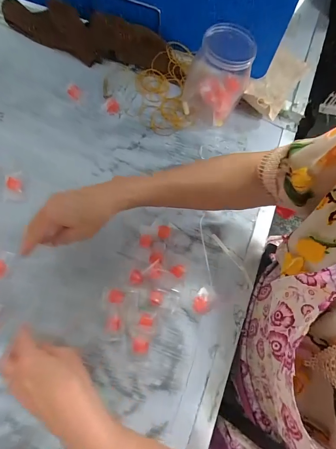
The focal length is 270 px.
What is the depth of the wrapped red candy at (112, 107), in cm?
50.2
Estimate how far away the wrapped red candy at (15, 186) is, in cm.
44.7
